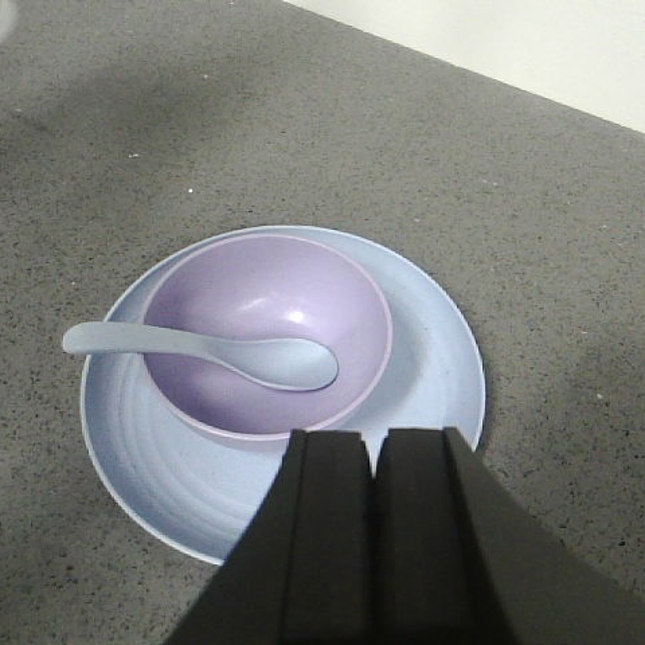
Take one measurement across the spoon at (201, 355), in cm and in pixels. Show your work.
Physical span ≈ 15.1 cm
Edges: (62, 343), (336, 368)
Apparent span = √((336 - 62)² + (368 - 343)²) = 275 px
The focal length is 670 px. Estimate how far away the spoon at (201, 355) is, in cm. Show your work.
Distance = focal length × physical span / apparent span = 670 × 15.1 / 275 = 36.8 cm
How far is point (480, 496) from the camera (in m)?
0.09
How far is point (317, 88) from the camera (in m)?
0.60
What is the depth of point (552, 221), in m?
0.52
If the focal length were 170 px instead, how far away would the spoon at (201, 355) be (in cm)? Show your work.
Distance = focal length × physical span / apparent span = 170 × 15.1 / 275 = 9.3 cm
